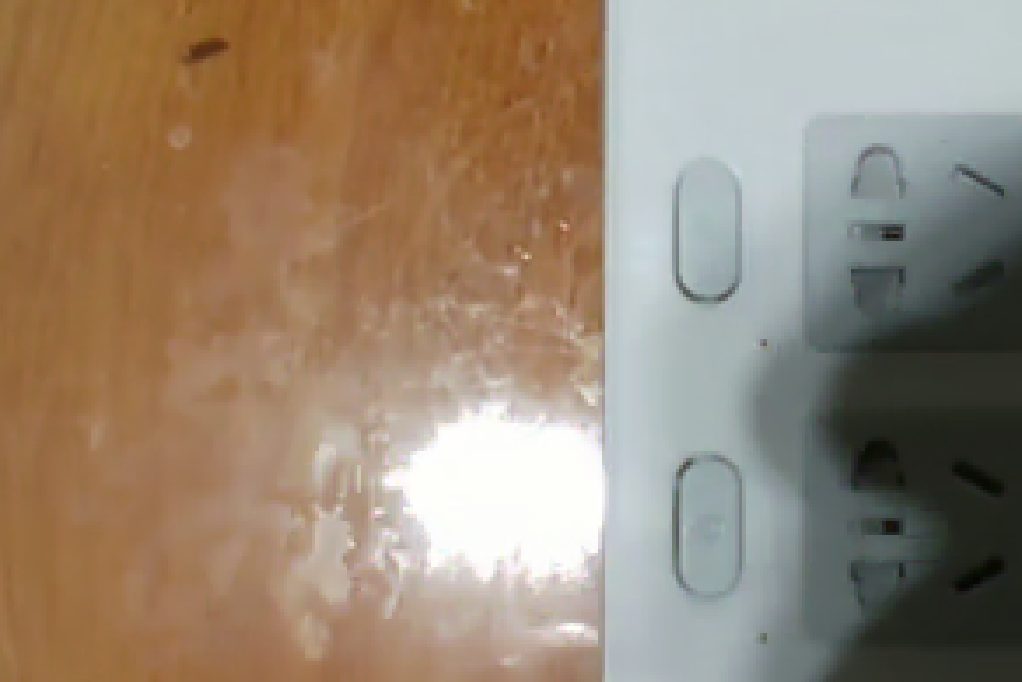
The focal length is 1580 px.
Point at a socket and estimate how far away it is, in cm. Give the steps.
Pixel: (922, 183)
Edge pixels: (924, 117), (924, 347)
Apparent size = 347 - 117 = 230 px
Actual size: about 3.3 cm
Distance = focal length * actual size / apparent size = 1580 * 3.3 / 230 = 22.7 cm
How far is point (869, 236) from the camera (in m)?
0.23
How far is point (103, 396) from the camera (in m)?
0.26
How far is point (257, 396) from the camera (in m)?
0.26
